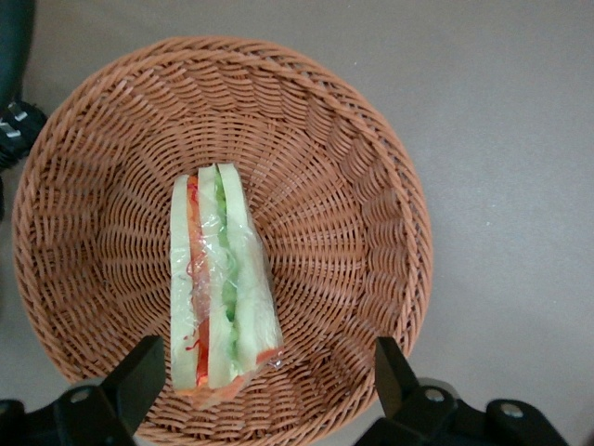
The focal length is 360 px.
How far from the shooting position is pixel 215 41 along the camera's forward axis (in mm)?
223

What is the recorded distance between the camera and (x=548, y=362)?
29.0 cm

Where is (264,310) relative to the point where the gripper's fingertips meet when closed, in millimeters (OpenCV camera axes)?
(-8, -4, 46)

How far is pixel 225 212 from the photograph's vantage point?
0.760 ft

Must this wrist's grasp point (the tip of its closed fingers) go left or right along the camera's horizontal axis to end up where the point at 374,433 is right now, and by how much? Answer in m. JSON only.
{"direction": "right", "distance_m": 0.030}

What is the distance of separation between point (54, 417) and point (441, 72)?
0.965 ft

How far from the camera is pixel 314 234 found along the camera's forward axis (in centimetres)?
27.0

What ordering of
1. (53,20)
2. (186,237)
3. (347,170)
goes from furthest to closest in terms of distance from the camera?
(53,20), (347,170), (186,237)

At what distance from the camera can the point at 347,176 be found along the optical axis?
26.6 cm

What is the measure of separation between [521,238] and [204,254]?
0.780 feet

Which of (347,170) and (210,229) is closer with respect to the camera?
(210,229)

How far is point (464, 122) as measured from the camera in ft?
0.89

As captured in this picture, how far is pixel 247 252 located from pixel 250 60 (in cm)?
11.7

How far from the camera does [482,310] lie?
0.29 m

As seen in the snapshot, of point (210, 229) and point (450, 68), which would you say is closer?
point (210, 229)

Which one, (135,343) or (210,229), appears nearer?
(210,229)

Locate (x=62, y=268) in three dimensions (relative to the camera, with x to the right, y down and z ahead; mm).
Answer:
(-182, 31, 274)

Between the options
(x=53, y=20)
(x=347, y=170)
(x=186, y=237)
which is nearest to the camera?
(x=186, y=237)

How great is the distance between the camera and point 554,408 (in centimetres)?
29.4

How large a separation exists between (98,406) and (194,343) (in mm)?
82

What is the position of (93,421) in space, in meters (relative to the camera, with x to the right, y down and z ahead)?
(-0.053, 0.050, 0.092)

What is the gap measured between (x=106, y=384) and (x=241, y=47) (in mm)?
197

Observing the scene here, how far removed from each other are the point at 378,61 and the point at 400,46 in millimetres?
19

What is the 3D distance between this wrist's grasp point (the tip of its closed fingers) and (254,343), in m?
0.03

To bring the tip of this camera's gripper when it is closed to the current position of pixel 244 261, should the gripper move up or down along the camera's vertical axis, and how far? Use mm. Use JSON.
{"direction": "up", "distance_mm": 33}

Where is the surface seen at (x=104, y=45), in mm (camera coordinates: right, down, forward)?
(-155, -145, 284)

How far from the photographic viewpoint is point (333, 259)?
27.5 cm
